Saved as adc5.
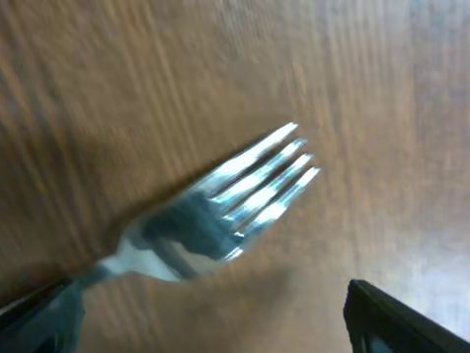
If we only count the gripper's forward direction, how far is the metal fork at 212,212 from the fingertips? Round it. About 0.02 metres.
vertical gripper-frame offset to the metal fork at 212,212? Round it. It's 0.02 metres up.
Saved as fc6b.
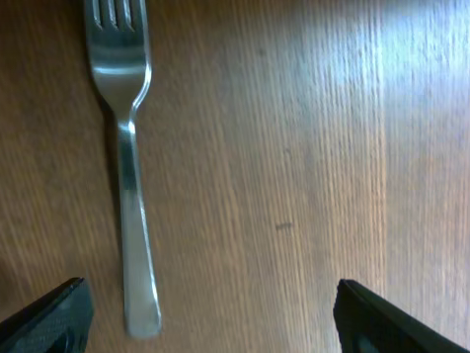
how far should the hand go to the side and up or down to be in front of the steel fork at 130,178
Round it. The offset is 0.04 metres to the left and 0.01 metres up.
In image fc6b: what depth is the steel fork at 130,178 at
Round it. Depth: 0.16 metres.
